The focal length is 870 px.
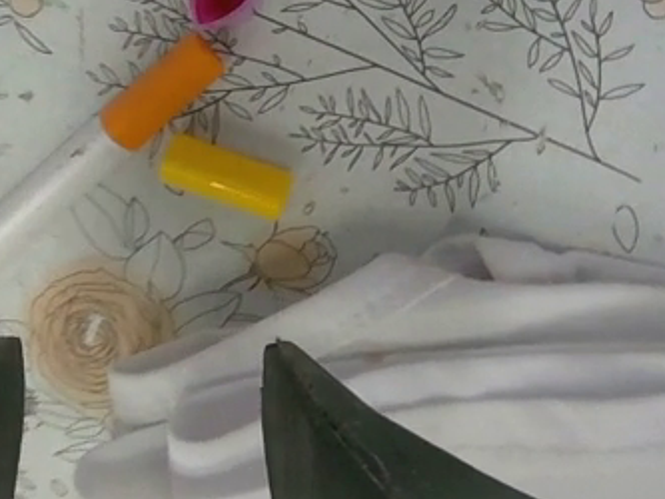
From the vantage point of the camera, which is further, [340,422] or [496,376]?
[496,376]

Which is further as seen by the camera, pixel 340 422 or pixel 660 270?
pixel 660 270

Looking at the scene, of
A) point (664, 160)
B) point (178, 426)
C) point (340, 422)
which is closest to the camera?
point (340, 422)

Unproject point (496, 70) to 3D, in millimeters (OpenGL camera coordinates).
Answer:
(35, 40, -207)

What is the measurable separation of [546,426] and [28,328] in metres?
0.129

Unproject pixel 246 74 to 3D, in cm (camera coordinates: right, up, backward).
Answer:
(-2.1, 4.1, -20.6)

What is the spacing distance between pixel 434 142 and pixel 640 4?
5.1 cm

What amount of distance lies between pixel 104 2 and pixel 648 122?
4.97 inches

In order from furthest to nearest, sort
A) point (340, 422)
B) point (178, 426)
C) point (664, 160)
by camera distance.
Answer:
point (664, 160), point (178, 426), point (340, 422)

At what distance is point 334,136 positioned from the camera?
210 mm

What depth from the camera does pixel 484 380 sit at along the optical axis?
20.3cm

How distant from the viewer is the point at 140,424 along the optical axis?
0.200 meters

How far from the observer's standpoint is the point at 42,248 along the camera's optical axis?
0.711 ft

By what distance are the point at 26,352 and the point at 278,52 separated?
0.338 feet

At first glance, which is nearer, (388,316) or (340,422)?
(340,422)

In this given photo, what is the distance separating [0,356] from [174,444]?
0.070 meters

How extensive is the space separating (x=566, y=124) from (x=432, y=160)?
0.030m

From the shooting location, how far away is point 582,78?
0.680ft

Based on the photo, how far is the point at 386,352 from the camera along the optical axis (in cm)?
20.5

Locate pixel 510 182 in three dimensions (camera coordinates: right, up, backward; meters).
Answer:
(0.039, 0.015, -0.213)

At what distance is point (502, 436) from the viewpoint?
0.203 metres

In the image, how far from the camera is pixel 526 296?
0.663ft

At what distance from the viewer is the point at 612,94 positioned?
0.208m
